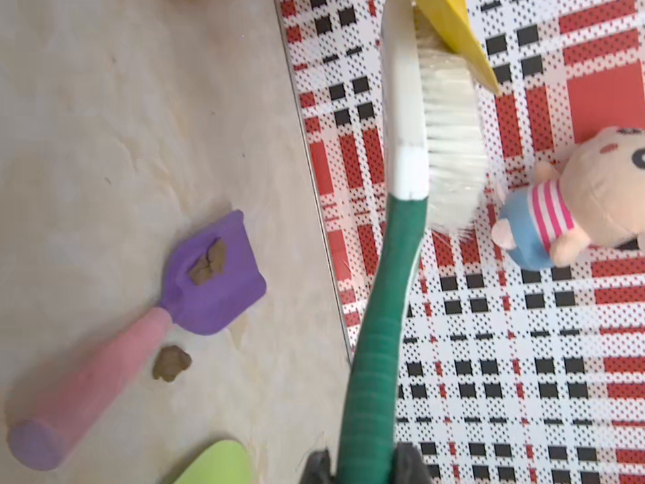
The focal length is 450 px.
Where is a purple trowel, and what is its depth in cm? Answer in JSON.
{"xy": [203, 306], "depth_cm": 32.6}
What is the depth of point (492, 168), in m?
0.537
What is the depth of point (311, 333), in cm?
49.4
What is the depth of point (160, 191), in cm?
31.5
